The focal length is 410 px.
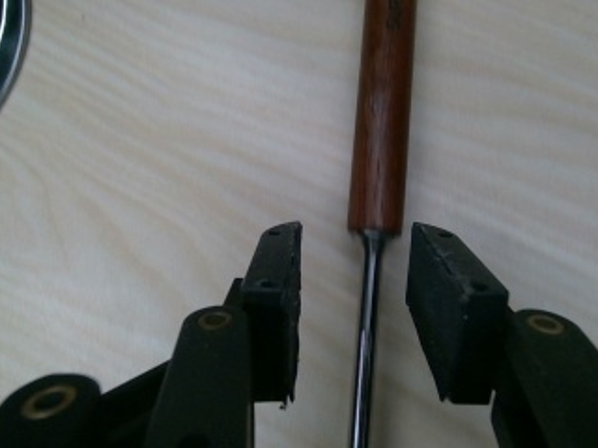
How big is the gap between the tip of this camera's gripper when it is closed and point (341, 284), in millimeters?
30

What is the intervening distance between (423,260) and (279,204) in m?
0.070

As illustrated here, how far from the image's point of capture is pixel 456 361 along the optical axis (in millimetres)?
70

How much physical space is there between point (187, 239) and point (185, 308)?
0.080 ft

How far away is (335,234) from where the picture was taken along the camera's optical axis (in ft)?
0.463

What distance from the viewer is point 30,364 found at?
147 millimetres

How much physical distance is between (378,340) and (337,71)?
98 millimetres

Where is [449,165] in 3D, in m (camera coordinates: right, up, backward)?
(0.053, 0.021, -0.140)

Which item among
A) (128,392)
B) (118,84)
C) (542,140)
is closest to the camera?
(128,392)

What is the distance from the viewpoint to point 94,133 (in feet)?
0.520

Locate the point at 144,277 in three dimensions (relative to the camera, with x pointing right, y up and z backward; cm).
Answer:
(-5.5, -1.9, -14.7)

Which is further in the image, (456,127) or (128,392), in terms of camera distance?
(456,127)

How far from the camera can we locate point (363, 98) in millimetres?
135

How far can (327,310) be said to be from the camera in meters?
0.137

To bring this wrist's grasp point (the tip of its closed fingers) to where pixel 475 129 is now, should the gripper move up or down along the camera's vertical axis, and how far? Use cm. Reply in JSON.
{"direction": "up", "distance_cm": 4.0}

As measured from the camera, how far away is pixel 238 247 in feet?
0.474

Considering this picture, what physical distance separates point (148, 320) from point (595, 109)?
0.567 feet

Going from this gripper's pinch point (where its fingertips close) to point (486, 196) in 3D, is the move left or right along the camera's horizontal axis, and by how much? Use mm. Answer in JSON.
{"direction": "right", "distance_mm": 51}

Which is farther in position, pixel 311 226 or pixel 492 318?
pixel 311 226

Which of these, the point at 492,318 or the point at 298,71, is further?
the point at 298,71

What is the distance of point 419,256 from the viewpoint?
0.088 m

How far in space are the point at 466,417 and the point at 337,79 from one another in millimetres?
124

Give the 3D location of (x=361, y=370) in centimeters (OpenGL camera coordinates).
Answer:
(1.9, -4.5, -12.4)

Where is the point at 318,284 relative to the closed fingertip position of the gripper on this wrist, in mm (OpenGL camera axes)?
(-7, -14, -27)

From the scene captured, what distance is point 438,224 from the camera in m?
0.137

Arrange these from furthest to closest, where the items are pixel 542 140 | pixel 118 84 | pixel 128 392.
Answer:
pixel 118 84
pixel 542 140
pixel 128 392
